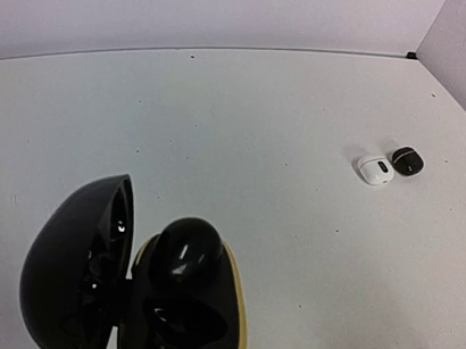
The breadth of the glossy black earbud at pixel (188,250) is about 1.6 centimetres.
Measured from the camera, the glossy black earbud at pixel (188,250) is 8.3 centimetres away.
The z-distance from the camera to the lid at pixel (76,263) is 7.3 centimetres.
